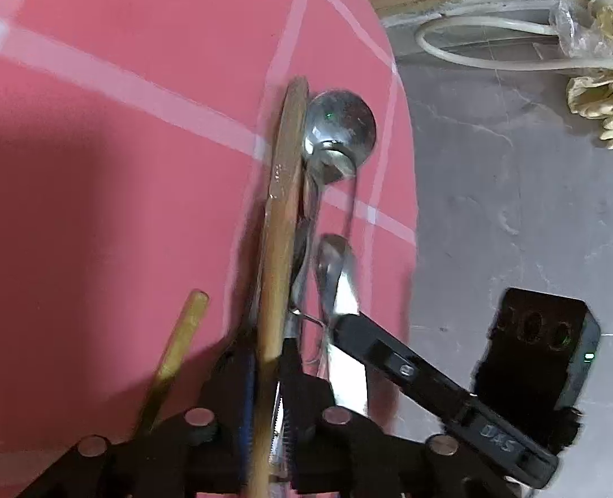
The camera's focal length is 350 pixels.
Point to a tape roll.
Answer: Tape roll not found.
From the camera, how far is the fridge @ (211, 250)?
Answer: No fridge in view.
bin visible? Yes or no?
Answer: No.
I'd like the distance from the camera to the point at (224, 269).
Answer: 108 mm.
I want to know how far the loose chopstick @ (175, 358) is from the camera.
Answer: 93 mm.
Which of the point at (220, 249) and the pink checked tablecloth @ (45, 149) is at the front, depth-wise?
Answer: The pink checked tablecloth @ (45, 149).
